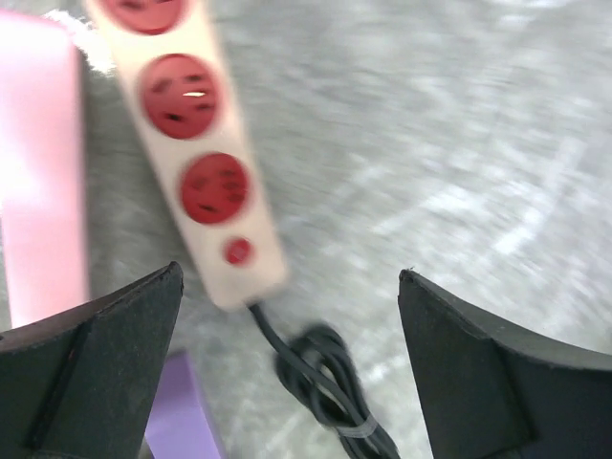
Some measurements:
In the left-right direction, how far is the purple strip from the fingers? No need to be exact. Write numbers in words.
left six centimetres
